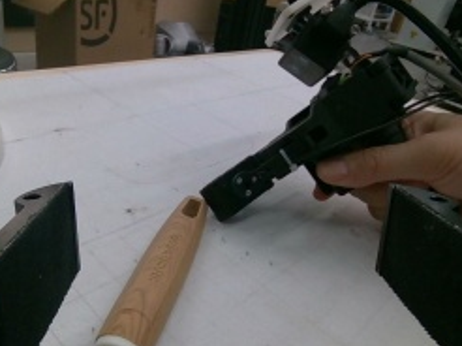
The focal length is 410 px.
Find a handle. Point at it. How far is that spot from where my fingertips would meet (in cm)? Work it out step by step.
Where the fingertips would meet: pixel (224, 215), depth ≈ 11.4 cm
Handle: pixel (158, 283), depth ≈ 18.0 cm
Ahead = object depth − fingertip depth = 18.0 − 11.4 = 6.6 cm
Right of the fingertips ≈ -2.3 cm
Down from the fingertips ≈ 3.4 cm
Total distance = √(ahead² + right² + down²) = √(6.6² + (-2.3)² + 3.4²) = 7.8 cm
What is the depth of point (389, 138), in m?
0.23
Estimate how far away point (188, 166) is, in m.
0.31
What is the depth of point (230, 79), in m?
0.52
